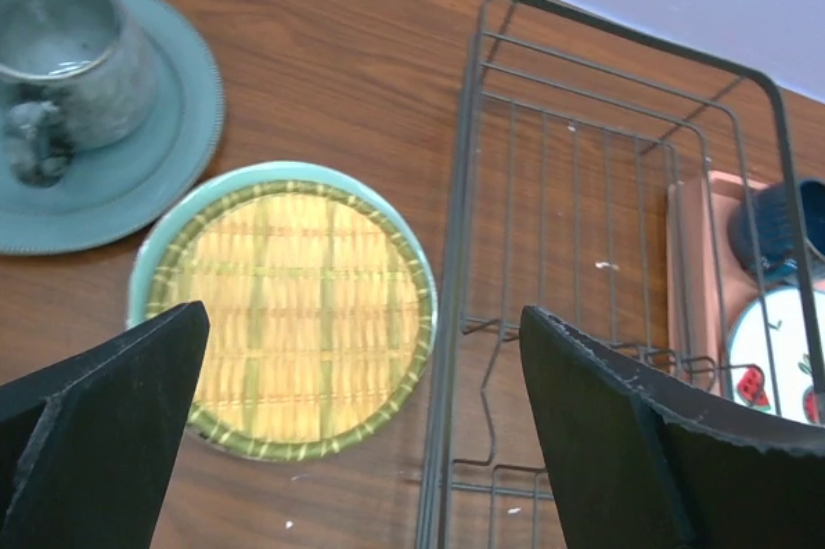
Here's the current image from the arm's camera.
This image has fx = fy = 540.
**Question:** Which way should the camera turn, right or left, for the mug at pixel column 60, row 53 to leave the frame before whatever is at the centre of the current view does?
**Answer:** Right

**Question:** Which side of the gripper, from the camera's view, would an incorrect description put the mug on, right or left?
**Answer:** Right

